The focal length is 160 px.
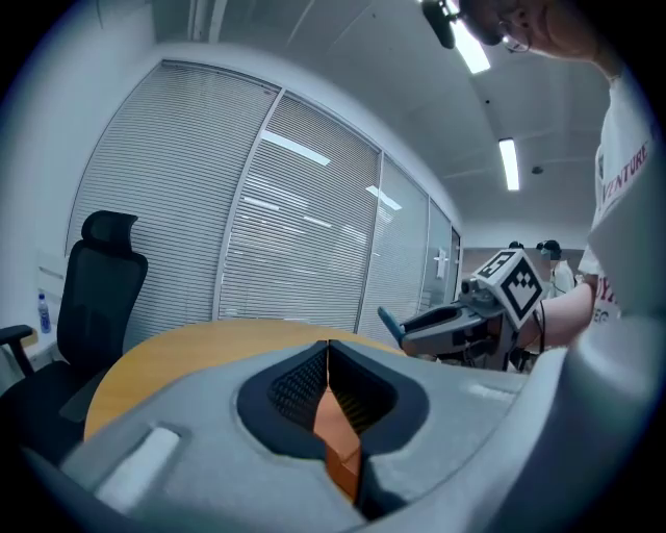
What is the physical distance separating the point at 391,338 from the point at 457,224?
299.6cm

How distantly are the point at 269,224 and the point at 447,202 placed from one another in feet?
10.660

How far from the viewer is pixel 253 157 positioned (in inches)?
31.43

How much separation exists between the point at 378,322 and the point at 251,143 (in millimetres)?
1814

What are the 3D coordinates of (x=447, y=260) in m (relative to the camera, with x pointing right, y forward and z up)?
(2.165, 2.541, 0.075)

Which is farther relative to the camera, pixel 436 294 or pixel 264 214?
pixel 436 294

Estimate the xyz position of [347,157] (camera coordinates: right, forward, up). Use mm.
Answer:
(129, 1184, 914)

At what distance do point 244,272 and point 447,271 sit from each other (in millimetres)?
3203

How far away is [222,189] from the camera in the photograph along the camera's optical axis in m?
0.735

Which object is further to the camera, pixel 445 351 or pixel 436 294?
pixel 436 294

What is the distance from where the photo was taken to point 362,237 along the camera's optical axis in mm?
1315

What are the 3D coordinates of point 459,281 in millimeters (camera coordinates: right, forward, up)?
(2979, 3071, -394)

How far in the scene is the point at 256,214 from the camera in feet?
2.797

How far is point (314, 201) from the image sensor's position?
1055mm

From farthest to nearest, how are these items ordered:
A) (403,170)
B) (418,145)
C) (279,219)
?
(418,145) > (403,170) > (279,219)

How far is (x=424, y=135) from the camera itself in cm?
190.0

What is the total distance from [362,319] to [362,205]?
100.9 cm

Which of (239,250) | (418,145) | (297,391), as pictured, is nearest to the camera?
(297,391)

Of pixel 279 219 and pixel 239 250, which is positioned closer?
pixel 239 250

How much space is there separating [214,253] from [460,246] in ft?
14.582

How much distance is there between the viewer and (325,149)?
106.7 centimetres

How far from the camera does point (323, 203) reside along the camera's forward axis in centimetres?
109.2

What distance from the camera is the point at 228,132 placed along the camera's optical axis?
69.4 centimetres
